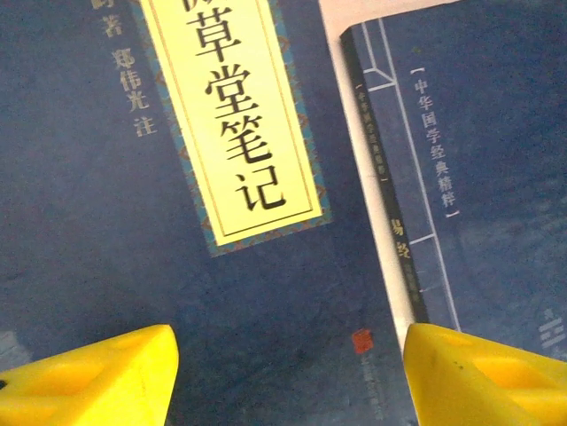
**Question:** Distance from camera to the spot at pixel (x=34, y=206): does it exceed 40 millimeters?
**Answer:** yes

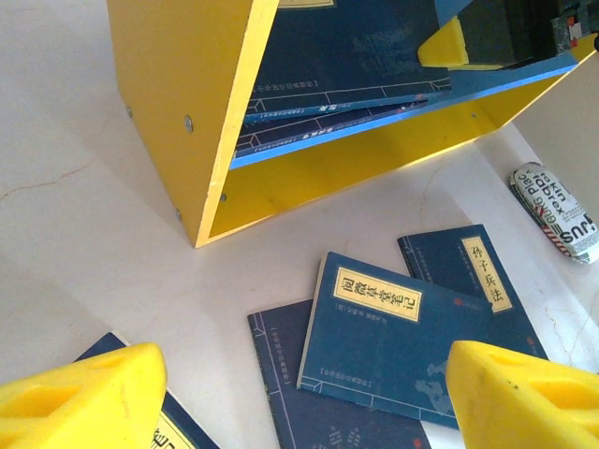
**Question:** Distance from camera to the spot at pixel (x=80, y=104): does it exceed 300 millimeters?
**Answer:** yes

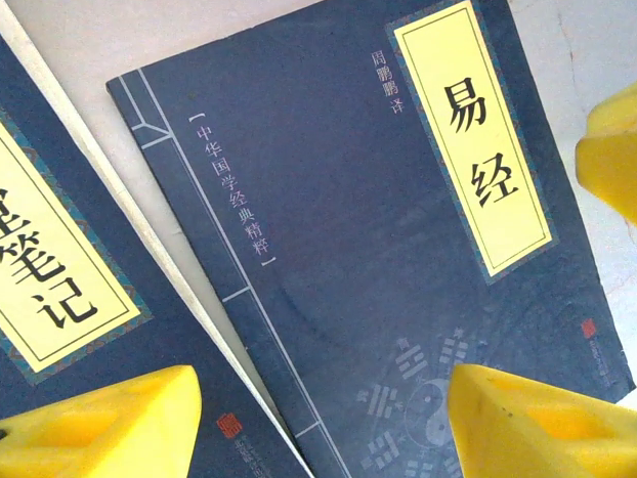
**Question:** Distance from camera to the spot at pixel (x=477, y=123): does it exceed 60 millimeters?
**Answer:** yes

